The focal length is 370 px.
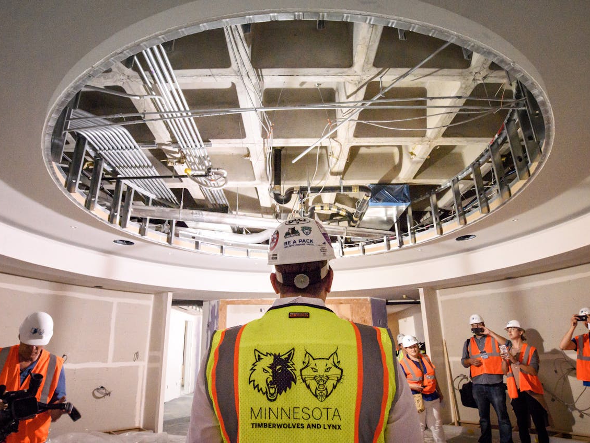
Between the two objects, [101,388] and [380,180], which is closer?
[380,180]

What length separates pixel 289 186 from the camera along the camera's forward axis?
4.51 metres

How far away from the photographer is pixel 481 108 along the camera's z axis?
2.52m

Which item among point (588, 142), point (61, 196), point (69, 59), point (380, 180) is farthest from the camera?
point (380, 180)

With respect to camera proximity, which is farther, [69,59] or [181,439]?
[181,439]

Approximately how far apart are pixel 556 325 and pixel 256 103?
528cm

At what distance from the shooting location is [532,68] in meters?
1.90

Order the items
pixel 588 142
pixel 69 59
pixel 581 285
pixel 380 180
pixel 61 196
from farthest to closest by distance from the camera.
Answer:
pixel 581 285, pixel 380 180, pixel 61 196, pixel 588 142, pixel 69 59

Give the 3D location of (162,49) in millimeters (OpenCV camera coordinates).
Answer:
(-783, -1012, 2188)

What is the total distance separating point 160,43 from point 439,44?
1942mm

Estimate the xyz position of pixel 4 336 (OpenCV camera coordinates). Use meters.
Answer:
(-3.84, 1.53, 4.92)

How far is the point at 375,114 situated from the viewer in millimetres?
3278

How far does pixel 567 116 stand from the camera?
2.26m

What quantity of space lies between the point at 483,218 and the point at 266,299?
4535 mm

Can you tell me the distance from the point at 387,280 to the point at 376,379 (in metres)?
5.50

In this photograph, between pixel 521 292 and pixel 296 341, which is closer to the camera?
pixel 296 341

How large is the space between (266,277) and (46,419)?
14.3 ft

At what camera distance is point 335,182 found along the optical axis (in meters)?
4.40

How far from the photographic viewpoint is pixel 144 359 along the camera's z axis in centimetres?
658

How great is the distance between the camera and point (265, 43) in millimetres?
2626

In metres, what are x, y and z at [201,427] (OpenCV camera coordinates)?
(-0.26, 0.56, 1.01)

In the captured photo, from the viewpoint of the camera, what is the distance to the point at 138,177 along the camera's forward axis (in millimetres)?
3779

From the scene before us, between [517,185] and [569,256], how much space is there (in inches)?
80.7
